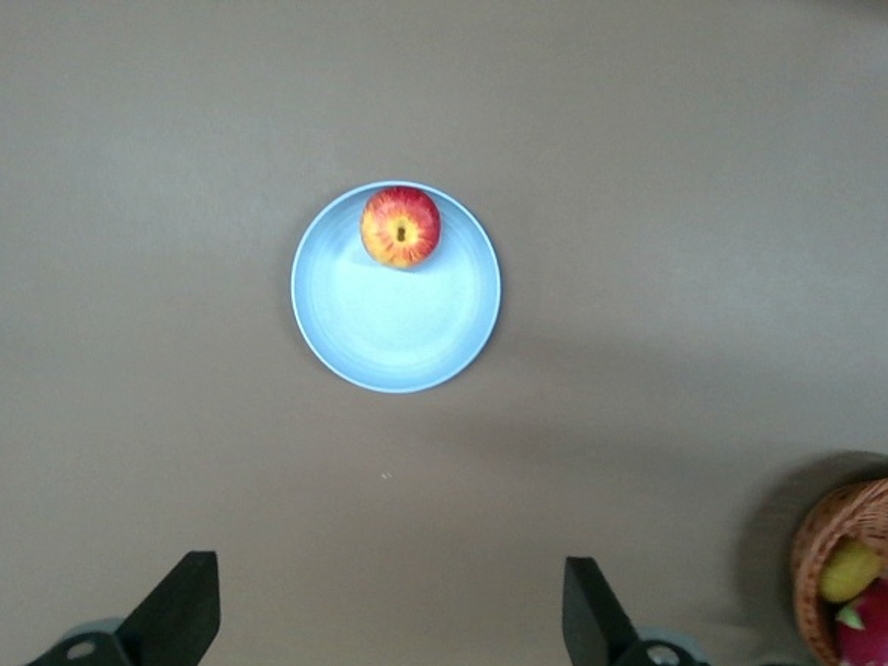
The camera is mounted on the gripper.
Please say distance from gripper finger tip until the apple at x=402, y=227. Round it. 40 centimetres
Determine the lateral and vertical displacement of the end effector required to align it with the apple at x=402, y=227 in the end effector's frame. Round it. left by 1 centimetre, up by 16 centimetres
